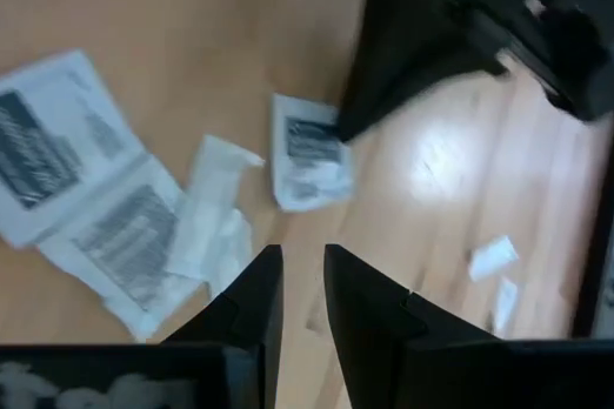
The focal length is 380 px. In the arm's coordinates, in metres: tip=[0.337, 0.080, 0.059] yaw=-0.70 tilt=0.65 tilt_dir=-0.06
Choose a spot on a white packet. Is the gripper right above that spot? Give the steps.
White packet: at (313, 162)
Spot straight below the gripper: (216, 243)
Offset right in the image ≈ 0.054 m
Offset up in the image ≈ 0.039 m
Image right, in the arm's axes = (cos(yaw), sin(yaw)) = (cos(-0.70), sin(-0.70)) = (0.765, -0.644)
Image up, in the arm's axes = (-sin(yaw), cos(yaw)) = (0.644, 0.765)
Move = offset right × image right + offset up × image up = 0.054 × (0.765, -0.644) + 0.039 × (0.644, 0.765) = (0.066, -0.005) m
Target = tip + move = (0.337, 0.080) + (0.066, -0.005) = (0.403, 0.075) m
Length of the move = √(0.066² + (-0.005)²) = 0.066 m
Lined up (within 0.02 m)? 0.066 ≥ 0.02, so no
